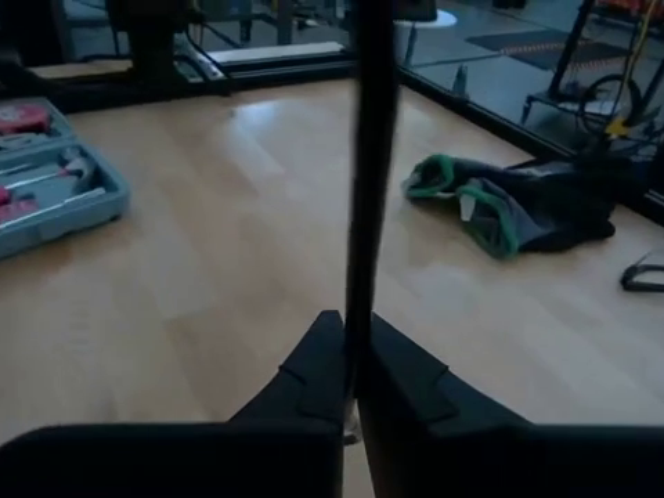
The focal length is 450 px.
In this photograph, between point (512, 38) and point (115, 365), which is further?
point (512, 38)

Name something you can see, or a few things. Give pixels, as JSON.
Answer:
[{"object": "cord", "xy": [352, 321]}]

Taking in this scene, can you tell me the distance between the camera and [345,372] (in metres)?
0.07

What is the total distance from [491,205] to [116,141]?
1.327 ft

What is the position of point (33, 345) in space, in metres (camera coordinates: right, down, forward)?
(-0.192, 0.062, 0.276)

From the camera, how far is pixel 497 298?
0.36 m

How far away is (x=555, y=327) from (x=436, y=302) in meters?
0.09

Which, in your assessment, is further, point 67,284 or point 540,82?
point 540,82

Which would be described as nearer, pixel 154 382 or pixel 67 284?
pixel 154 382

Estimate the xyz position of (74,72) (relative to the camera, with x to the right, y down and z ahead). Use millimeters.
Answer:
(-378, -258, 635)

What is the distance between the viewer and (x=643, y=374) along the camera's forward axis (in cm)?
31.6

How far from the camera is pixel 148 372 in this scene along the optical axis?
27.1cm

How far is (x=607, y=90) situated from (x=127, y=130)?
3061 mm

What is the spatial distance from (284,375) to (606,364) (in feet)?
1.06

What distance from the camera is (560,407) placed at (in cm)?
28.8

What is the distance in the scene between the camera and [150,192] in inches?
16.70

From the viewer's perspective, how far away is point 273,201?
0.43m

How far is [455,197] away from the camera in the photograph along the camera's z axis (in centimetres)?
44.9
